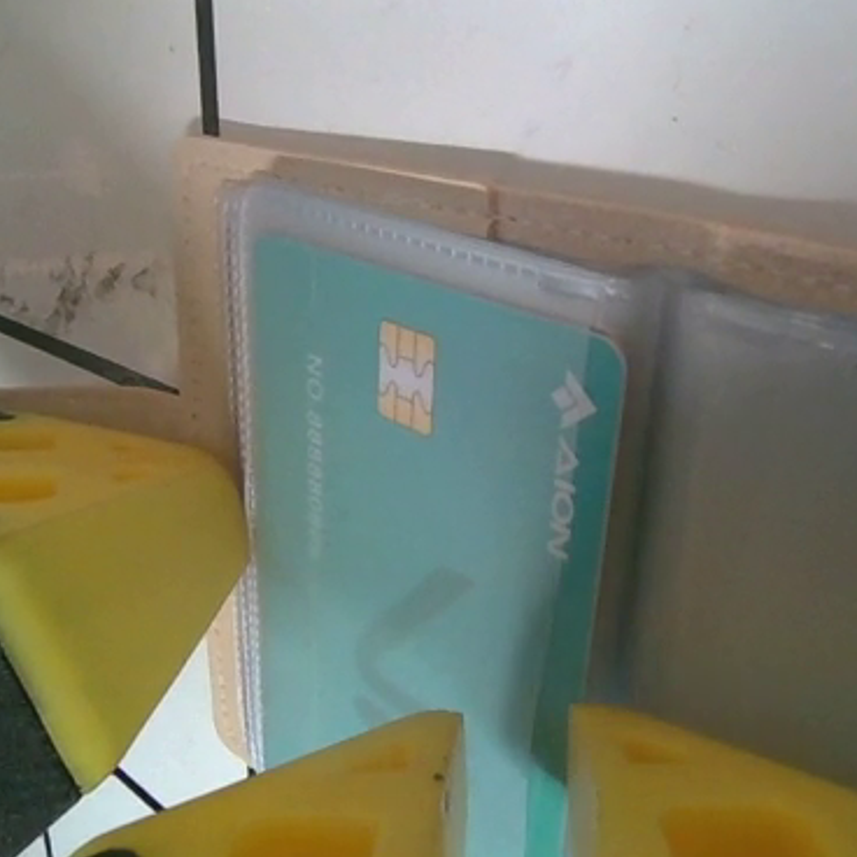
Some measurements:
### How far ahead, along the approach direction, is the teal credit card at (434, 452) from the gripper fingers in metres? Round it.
Estimated 0.02 m.

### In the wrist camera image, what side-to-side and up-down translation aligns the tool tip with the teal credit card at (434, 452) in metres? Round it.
Roughly 0.01 m left and 0.02 m up.

